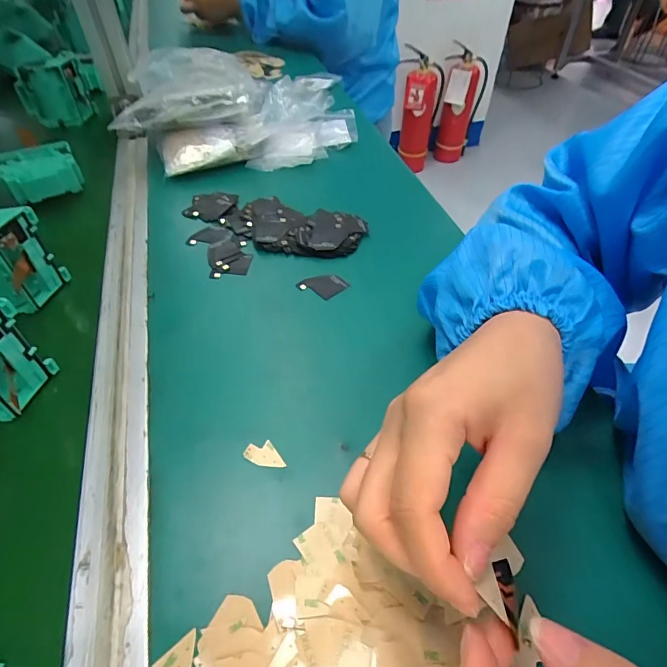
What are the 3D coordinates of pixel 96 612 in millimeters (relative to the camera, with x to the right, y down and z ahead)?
(-116, 137, 208)

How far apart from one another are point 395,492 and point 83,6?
2.084 feet

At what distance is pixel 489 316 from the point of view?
0.716 feet

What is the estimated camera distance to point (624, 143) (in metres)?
0.26

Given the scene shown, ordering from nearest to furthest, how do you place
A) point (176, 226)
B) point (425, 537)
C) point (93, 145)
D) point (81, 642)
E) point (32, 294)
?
1. point (425, 537)
2. point (81, 642)
3. point (32, 294)
4. point (176, 226)
5. point (93, 145)

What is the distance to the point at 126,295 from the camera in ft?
1.17

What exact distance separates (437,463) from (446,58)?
2.03 metres

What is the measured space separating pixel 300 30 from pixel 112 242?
2.149ft

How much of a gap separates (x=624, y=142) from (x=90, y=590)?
0.39 m

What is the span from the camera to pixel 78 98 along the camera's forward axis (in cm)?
58.2

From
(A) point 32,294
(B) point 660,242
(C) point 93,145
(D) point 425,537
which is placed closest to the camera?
(D) point 425,537

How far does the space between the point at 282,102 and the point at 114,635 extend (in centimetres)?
50.8

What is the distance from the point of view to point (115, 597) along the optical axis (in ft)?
0.70

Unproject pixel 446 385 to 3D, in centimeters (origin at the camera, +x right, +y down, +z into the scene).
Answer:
(4.4, 2.0, 16.4)

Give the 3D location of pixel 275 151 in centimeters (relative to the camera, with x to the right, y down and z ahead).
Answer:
(-7.0, -21.6, 50.7)

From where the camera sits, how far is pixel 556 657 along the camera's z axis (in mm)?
130

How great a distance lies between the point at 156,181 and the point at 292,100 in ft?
0.60

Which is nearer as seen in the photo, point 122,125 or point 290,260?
point 290,260

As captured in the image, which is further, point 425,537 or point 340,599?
point 340,599

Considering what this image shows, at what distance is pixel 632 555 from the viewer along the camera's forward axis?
23.7cm

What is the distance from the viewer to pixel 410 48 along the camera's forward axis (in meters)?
1.80

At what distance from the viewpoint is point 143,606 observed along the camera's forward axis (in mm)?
212
